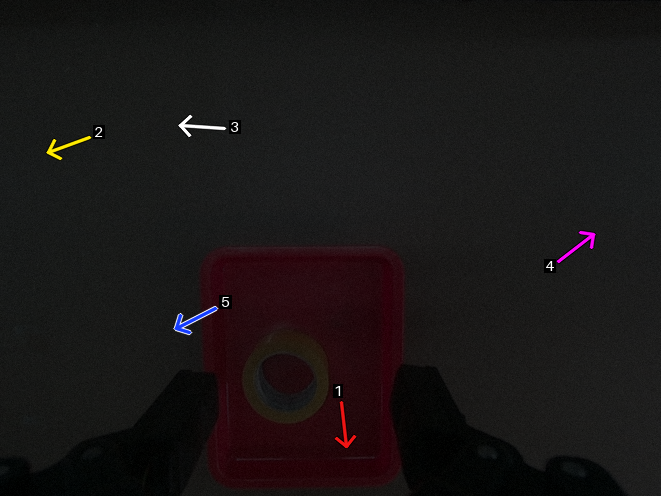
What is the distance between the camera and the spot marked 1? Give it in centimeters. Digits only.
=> 57.1
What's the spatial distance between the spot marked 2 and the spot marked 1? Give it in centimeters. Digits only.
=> 57.8
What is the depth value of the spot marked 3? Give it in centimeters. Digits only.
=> 52.9
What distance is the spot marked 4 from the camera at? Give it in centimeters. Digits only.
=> 54.6
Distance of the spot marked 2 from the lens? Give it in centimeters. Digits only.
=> 53.1
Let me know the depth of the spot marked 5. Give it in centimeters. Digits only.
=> 55.5
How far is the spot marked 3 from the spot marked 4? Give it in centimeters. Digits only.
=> 58.1
